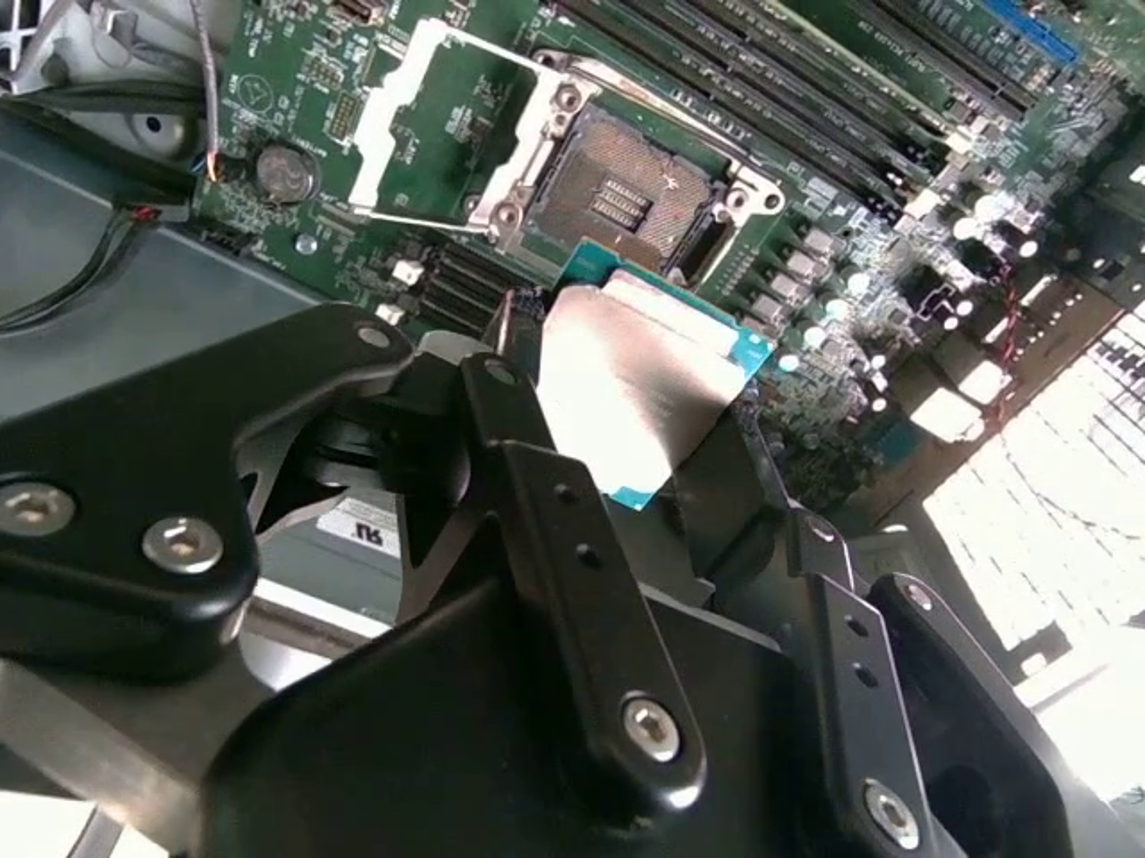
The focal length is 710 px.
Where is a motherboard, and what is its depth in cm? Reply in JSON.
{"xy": [845, 170], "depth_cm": 24.9}
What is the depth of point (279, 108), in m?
0.25
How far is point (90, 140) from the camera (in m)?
0.27
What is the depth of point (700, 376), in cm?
14.5
